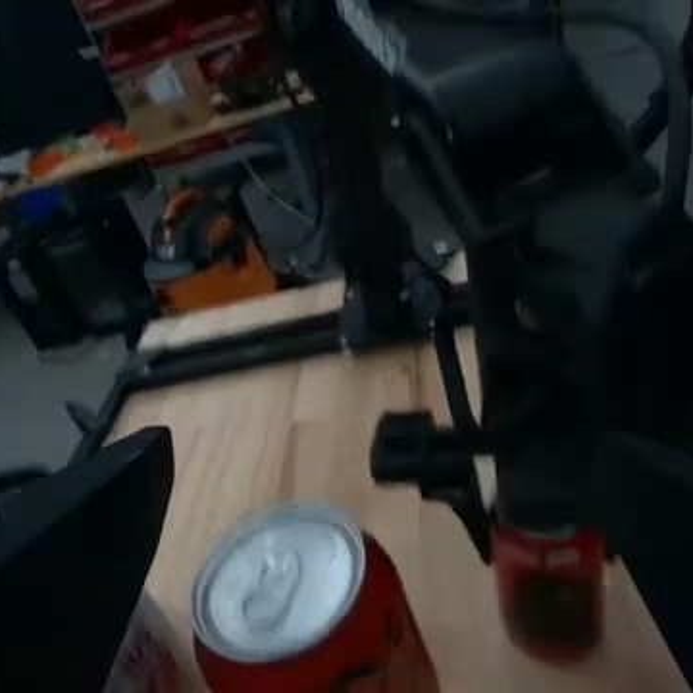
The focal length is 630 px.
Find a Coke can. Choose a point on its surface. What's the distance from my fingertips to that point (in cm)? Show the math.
Where the fingertips would meet: pixel (391, 460), depth: about 11.0 cm
Coke can: pixel (549, 559), depth: about 33.5 cm
Ahead = object depth - fingertip depth = 33.5 - 11.0 = 22.5 cm
Right of the fingertips: about 10.7 cm
Down from the fingertips: about 9.3 cm
Straight-line distance = sqrt(ahead^2 + right^2 + down^2) = sqrt(22.5^2 + 10.7^2 + 9.3^2) = 26.6 cm
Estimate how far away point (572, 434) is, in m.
0.266
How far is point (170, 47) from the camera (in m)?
3.425
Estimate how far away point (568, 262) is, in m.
0.229
